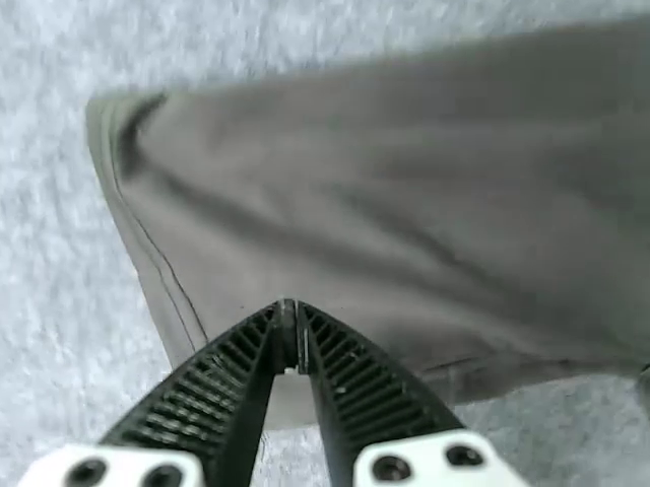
Query: The point at x=384, y=406 — depth?
A: 184 millimetres
B: 86 millimetres
Result: B
Query: Quick sanity check: the point at x=46, y=285 more than 470 millimetres out from the camera?
A: No
B: Yes
Result: A
Query: What's the range from the camera to the shirt seen at x=407, y=183?
A: 126 millimetres
B: 87 millimetres
C: 59 millimetres
D: 185 millimetres
Result: D
Query: the depth at the point at x=520, y=286?
A: 1007 millimetres
B: 579 millimetres
C: 191 millimetres
D: 333 millimetres
Result: C
Query: Measure the shirt seen at x=407, y=183 to the point at x=46, y=285, straight line.
A: 72 millimetres
B: 156 millimetres
C: 15 millimetres
D: 33 millimetres
Result: B
Query: distance camera the point at x=16, y=193
A: 116 millimetres
B: 188 millimetres
Result: B
Query: the depth at the point at x=508, y=308?
A: 136 millimetres
B: 275 millimetres
C: 193 millimetres
D: 393 millimetres
Result: C
